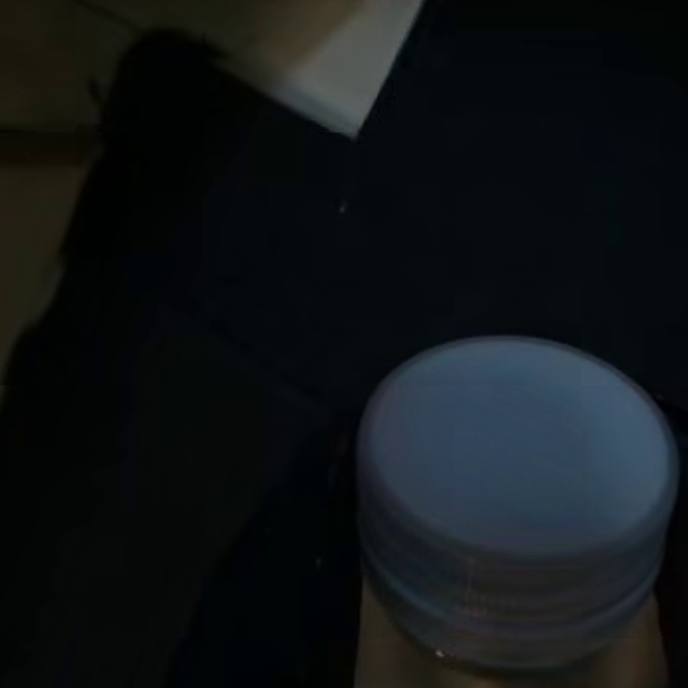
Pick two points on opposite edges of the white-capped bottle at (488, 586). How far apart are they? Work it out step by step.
Physical span: about 2.9 cm
Endpoints: (366, 578), (652, 597)
Apparent span = sqrt((652 - 366)^2 + (597 - 578)^2) = 287 px
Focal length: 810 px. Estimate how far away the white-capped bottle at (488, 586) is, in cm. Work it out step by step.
Distance from the camera = focal length * physical span / apparent span = 810 * 2.9 / 287 = 8.2 cm
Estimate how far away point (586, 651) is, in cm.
7.9
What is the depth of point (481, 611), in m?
0.077
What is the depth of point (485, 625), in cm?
7.8
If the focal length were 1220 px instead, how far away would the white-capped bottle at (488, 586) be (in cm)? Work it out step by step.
Distance from the camera = focal length * physical span / apparent span = 1220 * 2.9 / 287 = 12.3 cm
